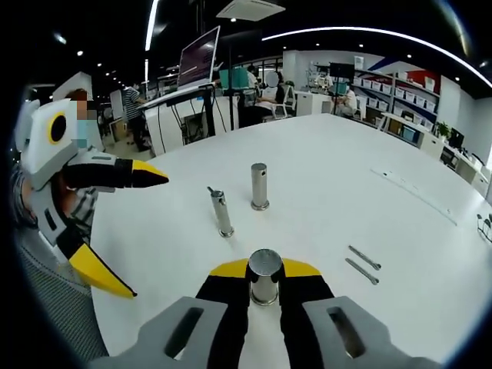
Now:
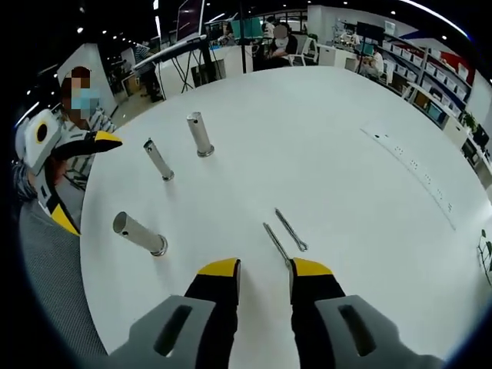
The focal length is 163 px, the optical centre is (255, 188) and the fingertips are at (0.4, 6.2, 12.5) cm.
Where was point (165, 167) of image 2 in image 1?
[228, 223]
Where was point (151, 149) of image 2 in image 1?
[221, 200]
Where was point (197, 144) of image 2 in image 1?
[254, 197]
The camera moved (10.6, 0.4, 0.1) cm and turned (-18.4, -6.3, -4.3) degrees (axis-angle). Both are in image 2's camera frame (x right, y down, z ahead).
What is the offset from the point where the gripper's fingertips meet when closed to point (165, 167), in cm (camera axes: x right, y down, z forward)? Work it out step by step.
Match in image 1: (228, 223)
Lens distortion: too large to triangulate
Depth by eye ~ 18.8 cm
Right of the camera ~ -11.7 cm
Down from the camera ~ -2.7 cm
Offset = (right, down, depth) - fingertips = (-11.7, -2.7, 18.8) - (0.4, 6.2, 12.5) = (-12.1, -8.9, 6.3) cm
Between the fingers? no
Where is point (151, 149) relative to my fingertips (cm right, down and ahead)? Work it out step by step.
Match in image 1: (221, 200)
Lens distortion: too large to triangulate
Depth by eye ~ 15.7 cm
Right of the camera ~ -12.0 cm
Down from the camera ~ -4.5 cm
Offset = (right, down, depth) - fingertips = (-12.0, -4.5, 15.7) - (0.4, 6.2, 12.5) = (-12.4, -10.7, 3.2) cm
Between the fingers? no
